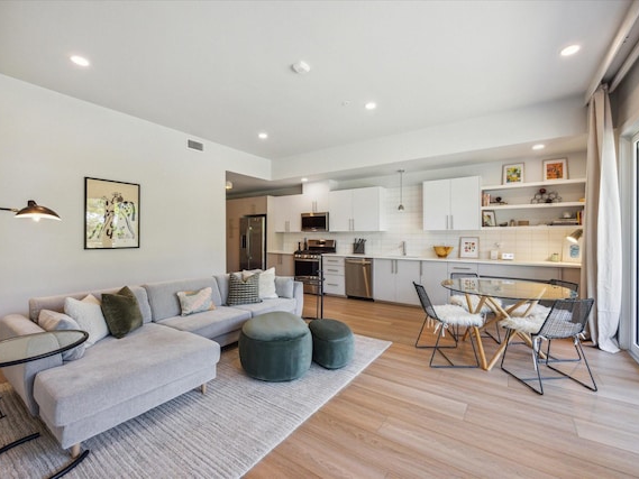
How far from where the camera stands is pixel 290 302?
13.1 feet

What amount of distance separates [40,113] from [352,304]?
5037 mm

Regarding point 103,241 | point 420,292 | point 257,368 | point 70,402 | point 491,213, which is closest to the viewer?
point 70,402

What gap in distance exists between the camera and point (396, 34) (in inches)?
93.7

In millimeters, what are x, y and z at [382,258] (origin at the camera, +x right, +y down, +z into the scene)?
(1195, 362, 5509)

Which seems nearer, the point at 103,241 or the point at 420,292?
the point at 420,292

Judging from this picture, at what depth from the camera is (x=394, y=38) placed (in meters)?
2.44

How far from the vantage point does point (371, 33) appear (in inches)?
93.6

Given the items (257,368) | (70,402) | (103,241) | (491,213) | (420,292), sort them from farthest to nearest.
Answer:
1. (491,213)
2. (103,241)
3. (420,292)
4. (257,368)
5. (70,402)

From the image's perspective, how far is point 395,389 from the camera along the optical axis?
249 centimetres

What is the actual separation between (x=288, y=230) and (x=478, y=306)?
4.62 metres

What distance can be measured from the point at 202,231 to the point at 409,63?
12.7 feet

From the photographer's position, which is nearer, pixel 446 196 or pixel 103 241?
pixel 103 241

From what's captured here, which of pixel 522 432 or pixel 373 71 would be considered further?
pixel 373 71

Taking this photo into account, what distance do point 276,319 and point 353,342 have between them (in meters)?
0.81

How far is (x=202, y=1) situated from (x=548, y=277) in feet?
16.4

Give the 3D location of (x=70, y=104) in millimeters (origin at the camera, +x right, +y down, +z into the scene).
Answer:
(-2949, -1596, 3579)

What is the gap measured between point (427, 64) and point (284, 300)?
315cm

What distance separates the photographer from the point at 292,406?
2.26 meters

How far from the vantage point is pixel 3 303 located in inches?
123

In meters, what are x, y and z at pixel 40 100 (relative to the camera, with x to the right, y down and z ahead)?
(-3.09, -1.55, 3.37)

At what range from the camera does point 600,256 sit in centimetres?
311

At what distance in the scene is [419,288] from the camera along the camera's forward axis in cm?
312
